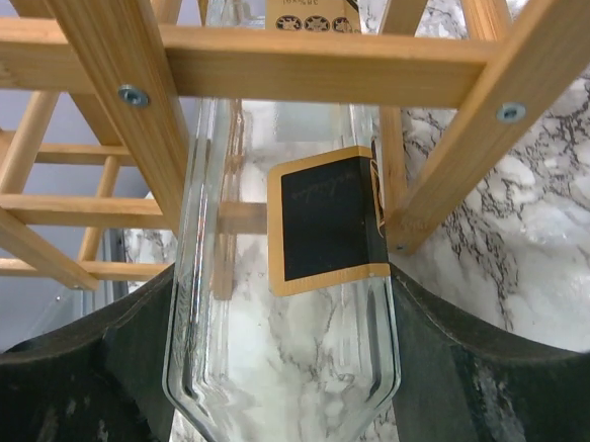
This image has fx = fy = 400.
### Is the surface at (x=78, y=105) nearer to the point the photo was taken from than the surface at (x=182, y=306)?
no

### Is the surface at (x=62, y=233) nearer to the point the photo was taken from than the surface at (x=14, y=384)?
no

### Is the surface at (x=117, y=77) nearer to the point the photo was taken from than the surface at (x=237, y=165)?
yes

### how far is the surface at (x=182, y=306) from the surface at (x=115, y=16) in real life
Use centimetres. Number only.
7.4

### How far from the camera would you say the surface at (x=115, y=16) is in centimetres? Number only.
8.7

